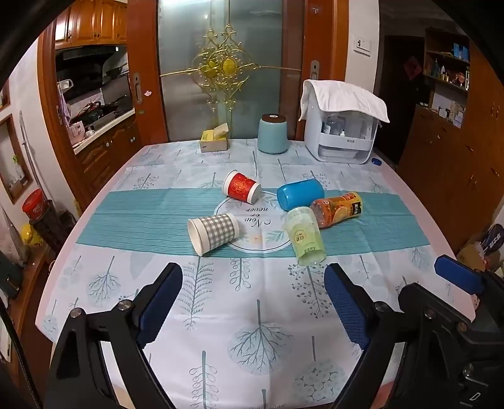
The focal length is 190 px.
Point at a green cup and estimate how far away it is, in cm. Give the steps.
Location: (301, 226)
Opposite edges: (290, 240), (319, 231)
Span in pixels = sqrt((319 - 290)^2 + (240 - 231)^2) = 30 px
Actual span: about 5.6 cm
Depth = focal length * actual span / span in pixels = 190 * 5.6 / 30 = 35.5 cm
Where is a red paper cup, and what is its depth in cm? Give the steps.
Location: (238, 186)
Opposite edges: (236, 199), (246, 176)
Span in pixels = sqrt((246 - 236)^2 + (199 - 176)^2) = 25 px
Actual span: about 6.0 cm
Depth = focal length * actual span / span in pixels = 190 * 6.0 / 25 = 45.6 cm
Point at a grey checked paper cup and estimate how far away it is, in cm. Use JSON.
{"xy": [209, 233], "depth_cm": 32.7}
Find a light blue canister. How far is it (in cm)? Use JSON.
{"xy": [272, 134], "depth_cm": 64.0}
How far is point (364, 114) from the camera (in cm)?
53.3
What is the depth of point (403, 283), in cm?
30.0
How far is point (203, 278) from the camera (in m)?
0.33
